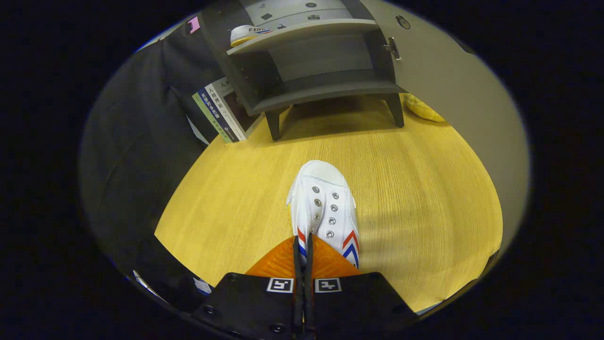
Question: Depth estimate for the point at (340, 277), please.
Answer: About 6.9 cm from the camera.

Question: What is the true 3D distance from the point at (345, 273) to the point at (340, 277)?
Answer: It comes to 1.5 cm.

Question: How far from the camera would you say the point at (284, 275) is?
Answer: It's about 7.9 cm away.

